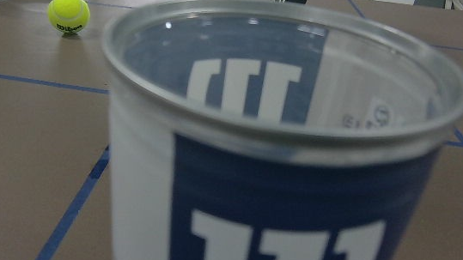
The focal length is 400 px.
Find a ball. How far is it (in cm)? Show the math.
Pixel: (67, 9)
Endpoints: (52, 25), (84, 1)
Span in pixels = sqrt((84 - 52)**2 + (25 - 1)**2) = 40 px
Real span ~ 6.8 cm
Depth = focal length * real span / span in pixels = 400 * 6.8 / 40 = 68.0 cm
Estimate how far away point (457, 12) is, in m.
1.13
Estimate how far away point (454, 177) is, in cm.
42.0
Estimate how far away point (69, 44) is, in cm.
65.0
